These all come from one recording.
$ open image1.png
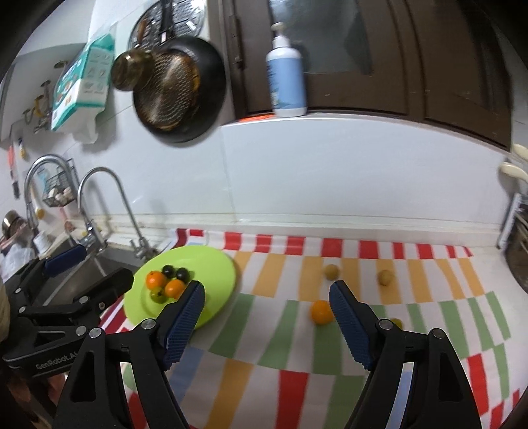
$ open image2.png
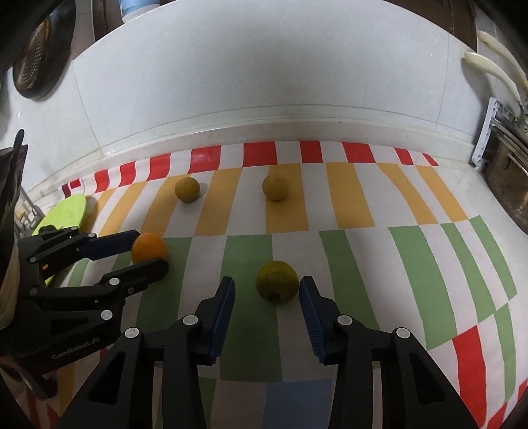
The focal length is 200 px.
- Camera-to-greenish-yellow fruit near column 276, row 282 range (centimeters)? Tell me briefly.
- Looks like 12 cm.
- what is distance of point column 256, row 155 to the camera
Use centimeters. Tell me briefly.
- Maybe 25 cm.
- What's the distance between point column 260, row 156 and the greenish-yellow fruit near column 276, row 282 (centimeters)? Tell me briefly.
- About 18 cm apart.
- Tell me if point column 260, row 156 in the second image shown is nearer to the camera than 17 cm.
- No
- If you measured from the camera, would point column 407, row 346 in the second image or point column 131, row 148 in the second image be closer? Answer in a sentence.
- Pretty sure it's point column 407, row 346 in the second image.
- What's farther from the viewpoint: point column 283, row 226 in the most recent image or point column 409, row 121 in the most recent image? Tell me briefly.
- point column 409, row 121 in the most recent image
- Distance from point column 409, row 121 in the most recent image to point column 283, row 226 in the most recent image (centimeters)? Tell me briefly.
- Around 27 cm.
